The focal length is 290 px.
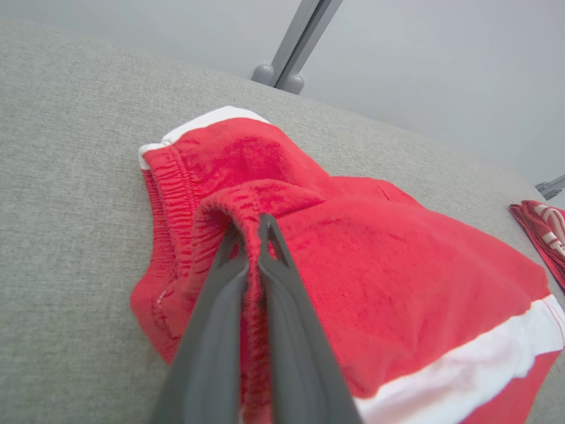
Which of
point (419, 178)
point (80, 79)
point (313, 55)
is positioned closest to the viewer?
point (80, 79)

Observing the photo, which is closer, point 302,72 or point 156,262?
point 156,262

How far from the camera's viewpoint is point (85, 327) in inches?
4.69

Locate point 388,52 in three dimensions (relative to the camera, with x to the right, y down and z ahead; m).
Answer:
(0.210, -0.318, 0.575)

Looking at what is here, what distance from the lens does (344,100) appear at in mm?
662

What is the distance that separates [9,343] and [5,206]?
6.6 centimetres

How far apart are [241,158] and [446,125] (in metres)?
0.77

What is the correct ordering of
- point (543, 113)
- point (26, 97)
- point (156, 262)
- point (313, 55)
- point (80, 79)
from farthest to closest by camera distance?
point (543, 113) → point (313, 55) → point (80, 79) → point (26, 97) → point (156, 262)

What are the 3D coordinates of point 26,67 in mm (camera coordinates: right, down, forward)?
(-179, -101, 179)

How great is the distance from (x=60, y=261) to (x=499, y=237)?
0.39 m

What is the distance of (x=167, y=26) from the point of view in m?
0.47

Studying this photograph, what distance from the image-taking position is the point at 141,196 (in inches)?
6.38

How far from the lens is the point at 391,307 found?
0.15 meters

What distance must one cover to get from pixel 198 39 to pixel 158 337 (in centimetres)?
53.1

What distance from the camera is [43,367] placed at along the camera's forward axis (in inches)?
4.20

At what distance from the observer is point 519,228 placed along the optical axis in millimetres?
362

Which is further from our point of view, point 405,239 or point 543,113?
point 543,113

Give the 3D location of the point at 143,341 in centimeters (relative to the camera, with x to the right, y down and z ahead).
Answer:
(-6.3, 5.9, 12.7)

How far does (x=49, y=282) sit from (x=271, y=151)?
12.9cm

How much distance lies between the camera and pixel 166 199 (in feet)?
0.49

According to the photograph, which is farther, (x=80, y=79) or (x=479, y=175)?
(x=479, y=175)

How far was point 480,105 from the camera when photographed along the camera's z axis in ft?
2.36

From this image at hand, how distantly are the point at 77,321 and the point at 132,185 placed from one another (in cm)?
7.7
